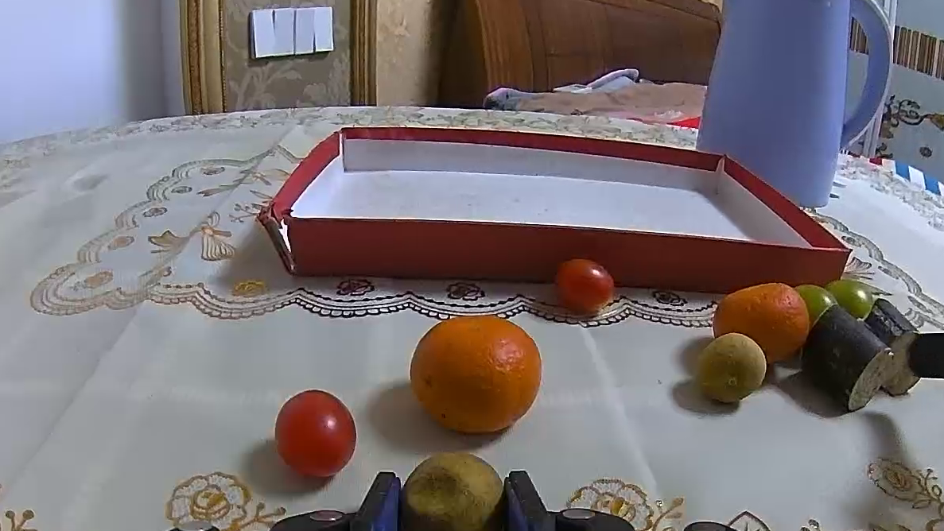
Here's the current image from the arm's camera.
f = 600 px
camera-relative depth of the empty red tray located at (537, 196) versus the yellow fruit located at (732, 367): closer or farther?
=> farther
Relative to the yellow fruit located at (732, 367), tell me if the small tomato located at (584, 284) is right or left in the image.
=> left
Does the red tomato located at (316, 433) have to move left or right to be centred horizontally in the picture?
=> right
